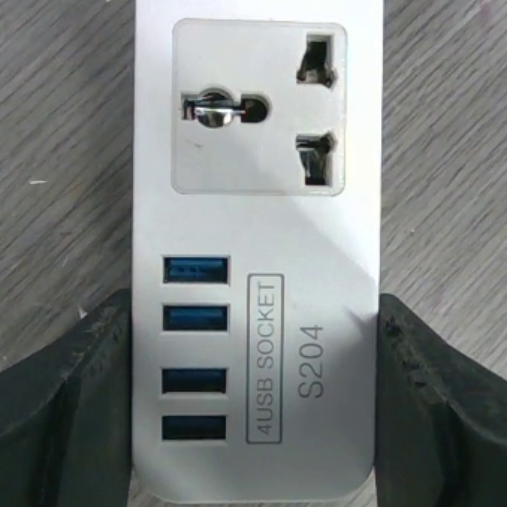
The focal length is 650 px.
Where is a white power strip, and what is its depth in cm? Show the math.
Location: (259, 20)
Opposite edges: (133, 185), (379, 189)
Size in the image = sqrt((379 - 133)**2 + (189 - 185)**2) = 246 px
True size ~ 4.7 cm
Depth = focal length * true size / size in the image = 650 * 4.7 / 246 = 12.4 cm
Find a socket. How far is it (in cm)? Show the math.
Location: (237, 156)
Opposite edges: (172, 106), (344, 106)
Size in the image = 344 - 172 = 172 px
True size ~ 3.3 cm
Depth = focal length * true size / size in the image = 650 * 3.3 / 172 = 12.5 cm
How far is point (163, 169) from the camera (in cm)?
12.3
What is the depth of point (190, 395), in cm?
12.5
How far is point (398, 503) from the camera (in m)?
0.11
